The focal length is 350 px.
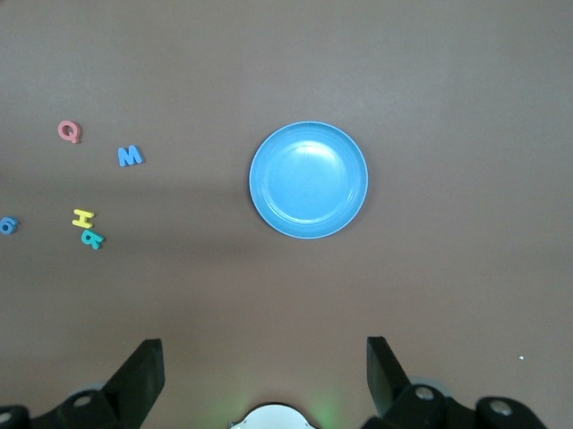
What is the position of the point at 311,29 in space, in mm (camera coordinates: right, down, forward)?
(36, -296, 545)

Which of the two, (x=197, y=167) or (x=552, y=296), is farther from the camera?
(x=552, y=296)

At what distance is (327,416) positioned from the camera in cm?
69.7

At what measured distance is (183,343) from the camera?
2.176ft

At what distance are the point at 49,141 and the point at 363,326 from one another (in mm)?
646

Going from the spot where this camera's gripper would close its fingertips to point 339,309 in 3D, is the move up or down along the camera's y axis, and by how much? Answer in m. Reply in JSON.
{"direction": "down", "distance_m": 0.116}

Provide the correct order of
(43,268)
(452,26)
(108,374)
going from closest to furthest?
(452,26) → (43,268) → (108,374)

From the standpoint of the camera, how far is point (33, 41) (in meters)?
0.550

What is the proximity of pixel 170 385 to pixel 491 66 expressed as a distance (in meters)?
0.819

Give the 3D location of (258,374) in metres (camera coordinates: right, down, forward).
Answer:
(-0.059, 0.312, 0.677)

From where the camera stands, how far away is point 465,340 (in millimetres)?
661

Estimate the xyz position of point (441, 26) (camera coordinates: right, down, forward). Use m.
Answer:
(0.242, -0.301, 0.543)

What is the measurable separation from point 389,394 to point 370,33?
22.15 inches

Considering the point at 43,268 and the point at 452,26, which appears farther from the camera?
the point at 43,268

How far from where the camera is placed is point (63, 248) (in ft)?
2.051

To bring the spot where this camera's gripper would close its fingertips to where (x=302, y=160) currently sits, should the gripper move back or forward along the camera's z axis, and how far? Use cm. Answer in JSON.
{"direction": "forward", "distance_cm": 42.0}

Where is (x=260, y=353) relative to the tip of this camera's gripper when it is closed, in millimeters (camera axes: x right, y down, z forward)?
(-44, 206, 503)

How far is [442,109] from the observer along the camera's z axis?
0.570 metres

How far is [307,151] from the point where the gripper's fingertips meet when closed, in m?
0.451

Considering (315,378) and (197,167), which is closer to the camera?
(197,167)

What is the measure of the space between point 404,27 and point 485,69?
0.150 meters

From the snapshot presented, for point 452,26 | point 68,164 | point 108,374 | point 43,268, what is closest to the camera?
point 452,26

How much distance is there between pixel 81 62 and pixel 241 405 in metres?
0.690

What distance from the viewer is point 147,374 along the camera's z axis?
0.132m

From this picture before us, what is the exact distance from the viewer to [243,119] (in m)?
0.575

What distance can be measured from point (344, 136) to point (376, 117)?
6.6cm

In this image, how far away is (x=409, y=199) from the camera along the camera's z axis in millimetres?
603
